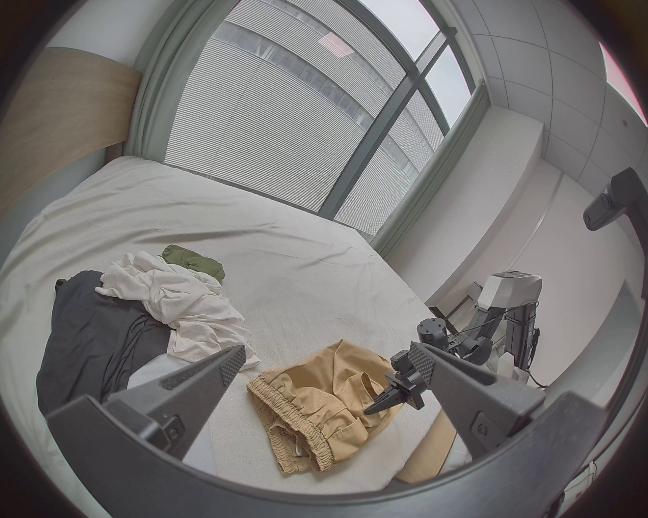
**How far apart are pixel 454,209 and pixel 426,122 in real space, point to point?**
1.017 m.

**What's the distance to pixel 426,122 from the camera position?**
1.339 m.

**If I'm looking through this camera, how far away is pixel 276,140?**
1.072 m.

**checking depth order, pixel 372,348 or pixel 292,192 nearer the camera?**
Pixel 372,348.

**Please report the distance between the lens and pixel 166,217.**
0.451 m.

